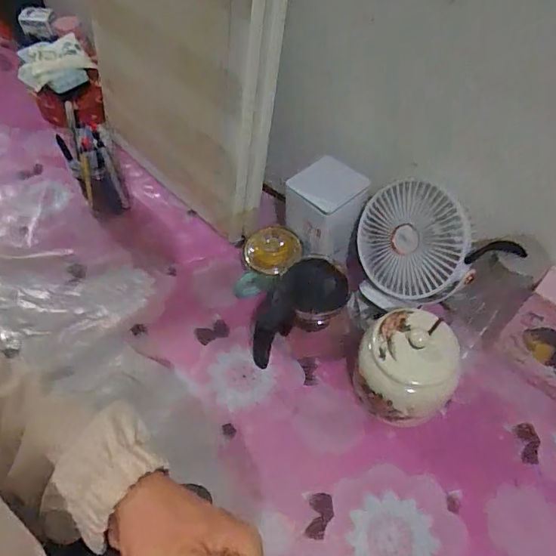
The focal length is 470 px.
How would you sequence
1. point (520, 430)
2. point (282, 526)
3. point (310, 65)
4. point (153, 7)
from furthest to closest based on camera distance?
point (153, 7), point (310, 65), point (520, 430), point (282, 526)

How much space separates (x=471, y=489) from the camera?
549 mm

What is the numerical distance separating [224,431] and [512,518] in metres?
0.34

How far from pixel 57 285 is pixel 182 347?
0.723ft

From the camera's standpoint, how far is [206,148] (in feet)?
2.40

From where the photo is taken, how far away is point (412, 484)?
551mm

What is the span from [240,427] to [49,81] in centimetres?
66.1

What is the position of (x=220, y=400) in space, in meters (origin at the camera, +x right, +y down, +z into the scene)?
(-0.075, 0.160, 0.616)

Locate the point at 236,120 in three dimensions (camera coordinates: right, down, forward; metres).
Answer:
(-0.060, -0.227, 0.682)

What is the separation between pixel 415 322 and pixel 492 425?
0.572 ft

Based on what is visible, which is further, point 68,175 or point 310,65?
point 68,175

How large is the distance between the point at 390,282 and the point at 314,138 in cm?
27.4

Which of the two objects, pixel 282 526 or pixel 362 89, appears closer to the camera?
pixel 282 526

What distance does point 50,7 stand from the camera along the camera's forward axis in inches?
37.53

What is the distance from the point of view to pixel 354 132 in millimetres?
732

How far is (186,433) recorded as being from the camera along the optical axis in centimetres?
58.7

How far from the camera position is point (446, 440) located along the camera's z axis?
22.77 inches

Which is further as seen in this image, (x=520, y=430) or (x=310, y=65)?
(x=310, y=65)

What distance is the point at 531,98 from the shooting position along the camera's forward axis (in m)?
0.63

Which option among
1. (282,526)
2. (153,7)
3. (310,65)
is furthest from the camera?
(153,7)

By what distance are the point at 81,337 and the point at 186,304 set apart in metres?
0.15

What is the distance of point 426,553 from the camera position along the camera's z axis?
51.2cm

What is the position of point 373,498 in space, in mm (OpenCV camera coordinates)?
(110, 254, 545)
